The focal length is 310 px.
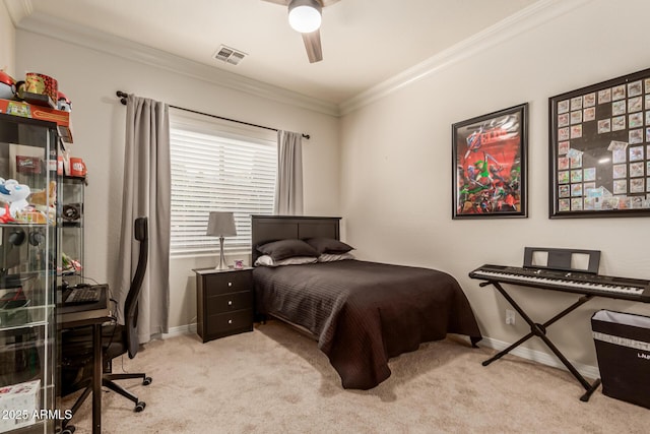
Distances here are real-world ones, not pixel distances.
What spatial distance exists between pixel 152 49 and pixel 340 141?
2.66 metres

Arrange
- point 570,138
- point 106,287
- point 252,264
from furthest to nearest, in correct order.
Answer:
1. point 252,264
2. point 570,138
3. point 106,287

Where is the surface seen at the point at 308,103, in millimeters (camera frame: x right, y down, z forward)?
(-242, -1640, 4480)

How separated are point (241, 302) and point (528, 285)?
267cm

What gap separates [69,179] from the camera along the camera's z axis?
8.32ft

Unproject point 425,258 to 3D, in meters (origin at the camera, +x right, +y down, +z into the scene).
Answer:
(1.14, 0.47, 3.53)

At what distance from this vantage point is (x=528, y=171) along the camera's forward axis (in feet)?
8.91

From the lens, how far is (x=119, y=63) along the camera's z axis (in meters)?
3.11

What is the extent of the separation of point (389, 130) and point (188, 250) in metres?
2.85

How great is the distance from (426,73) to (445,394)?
3.21 meters

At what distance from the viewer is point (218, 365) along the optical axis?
2.58 metres

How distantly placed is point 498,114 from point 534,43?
61 cm

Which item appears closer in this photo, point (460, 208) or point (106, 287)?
point (106, 287)

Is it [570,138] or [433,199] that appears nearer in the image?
[570,138]

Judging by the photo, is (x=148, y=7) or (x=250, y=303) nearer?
(x=148, y=7)

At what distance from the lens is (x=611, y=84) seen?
226 cm

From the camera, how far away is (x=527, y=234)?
2.71 meters

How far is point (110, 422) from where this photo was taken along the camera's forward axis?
72.2 inches

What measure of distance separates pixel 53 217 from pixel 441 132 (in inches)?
132

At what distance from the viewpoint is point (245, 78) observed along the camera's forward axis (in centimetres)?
385

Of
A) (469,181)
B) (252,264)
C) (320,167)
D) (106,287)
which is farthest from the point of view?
(320,167)

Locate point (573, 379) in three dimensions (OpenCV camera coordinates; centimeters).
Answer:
(183, 120, 229)

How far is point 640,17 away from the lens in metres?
2.16
